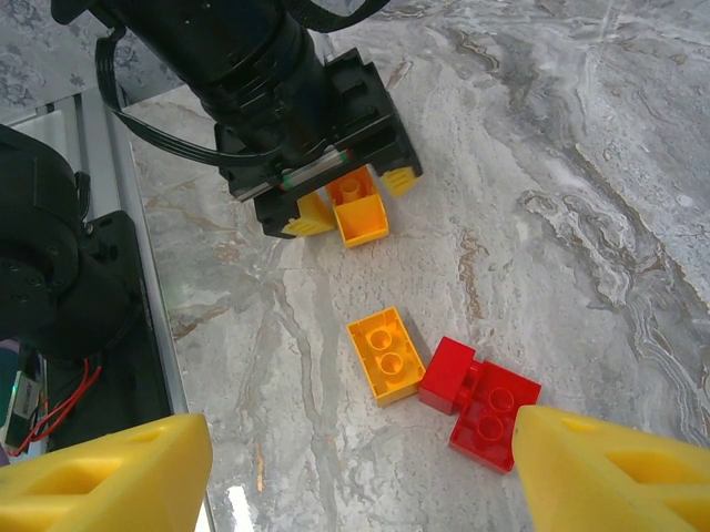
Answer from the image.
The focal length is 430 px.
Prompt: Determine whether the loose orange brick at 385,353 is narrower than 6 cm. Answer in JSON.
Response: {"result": true}

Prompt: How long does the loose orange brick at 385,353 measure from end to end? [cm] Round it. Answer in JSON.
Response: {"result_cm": 5}

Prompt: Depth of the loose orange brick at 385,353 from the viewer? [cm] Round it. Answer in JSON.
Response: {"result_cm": 25}

